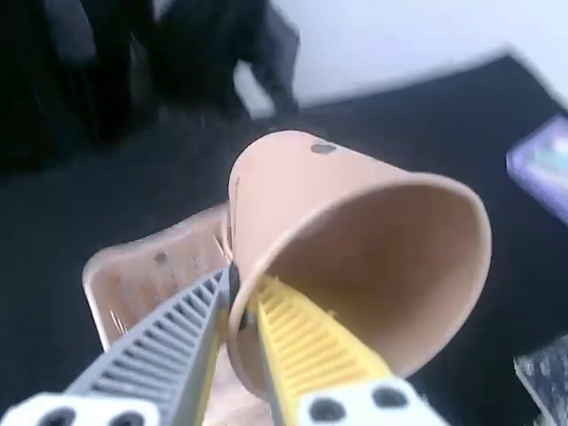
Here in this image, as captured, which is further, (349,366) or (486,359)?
(486,359)

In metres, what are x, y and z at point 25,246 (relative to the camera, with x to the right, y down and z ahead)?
(-0.240, 0.038, 0.392)

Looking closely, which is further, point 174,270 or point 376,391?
point 174,270

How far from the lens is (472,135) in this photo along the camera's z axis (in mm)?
529

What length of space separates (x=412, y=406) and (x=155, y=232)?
0.368 m

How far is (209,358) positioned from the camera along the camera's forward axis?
0.339 ft

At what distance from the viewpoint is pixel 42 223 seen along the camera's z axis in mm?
408

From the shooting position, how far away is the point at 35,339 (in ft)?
1.135

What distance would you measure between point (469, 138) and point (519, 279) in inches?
7.72

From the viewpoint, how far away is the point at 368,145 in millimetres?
502

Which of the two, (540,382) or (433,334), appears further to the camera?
(540,382)

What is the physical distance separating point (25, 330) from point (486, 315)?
424mm

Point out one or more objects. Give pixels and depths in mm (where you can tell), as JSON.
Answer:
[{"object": "beige basket", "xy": [152, 276], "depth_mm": 273}, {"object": "brown paper cup", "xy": [355, 267]}]

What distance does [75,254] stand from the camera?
1.287 feet

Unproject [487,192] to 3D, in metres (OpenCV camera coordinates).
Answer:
(0.253, -0.018, 0.480)

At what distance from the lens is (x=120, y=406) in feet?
0.232

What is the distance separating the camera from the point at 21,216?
409 millimetres

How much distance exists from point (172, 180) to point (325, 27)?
0.583 meters
